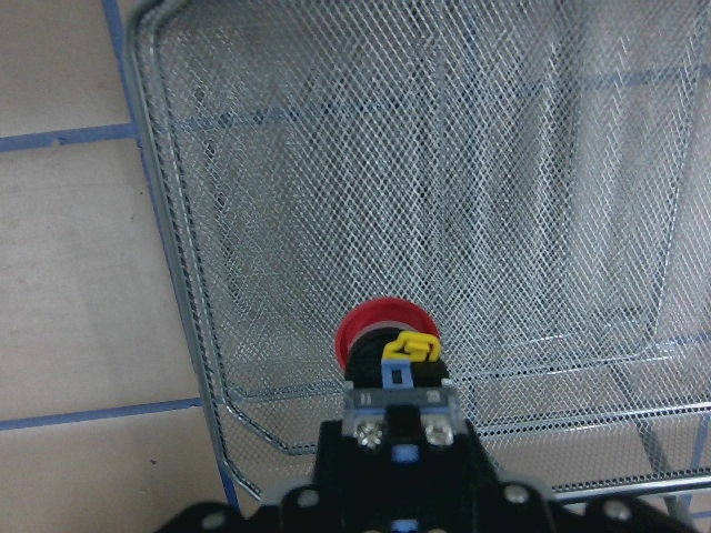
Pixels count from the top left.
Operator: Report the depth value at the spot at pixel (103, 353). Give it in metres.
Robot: About 0.434 metres from the camera.
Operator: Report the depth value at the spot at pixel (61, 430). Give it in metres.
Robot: About 0.462 metres from the camera.
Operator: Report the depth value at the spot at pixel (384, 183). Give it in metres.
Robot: About 0.380 metres from the camera.
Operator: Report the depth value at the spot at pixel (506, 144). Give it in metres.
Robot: About 0.371 metres from the camera.
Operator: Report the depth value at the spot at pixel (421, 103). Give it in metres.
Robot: About 0.361 metres from the camera.
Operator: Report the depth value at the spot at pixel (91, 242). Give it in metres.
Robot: About 0.396 metres from the camera.
